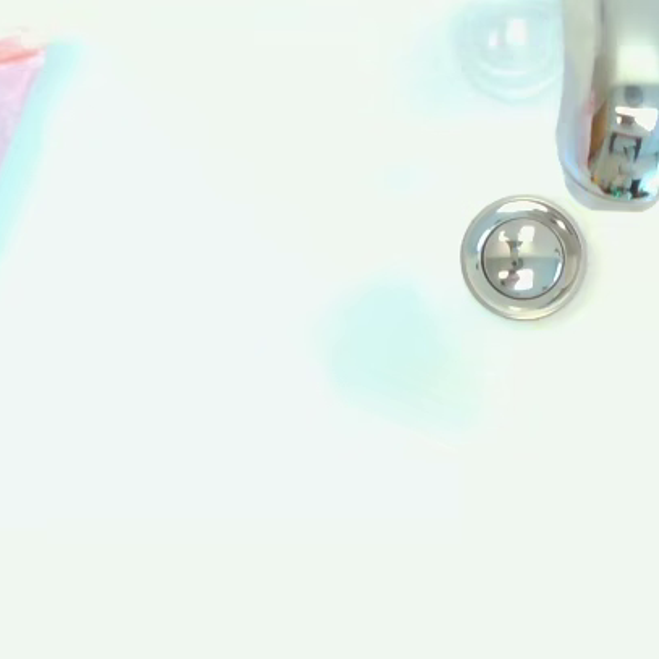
Sorting the image centre and the round drain at x=522, y=248 by x ascending, which comes first, the object or the centre?
the centre

If this photo were printed mirror-reversed across a two-page spread, which page would the round drain at x=522, y=248 be on, left or right?
left

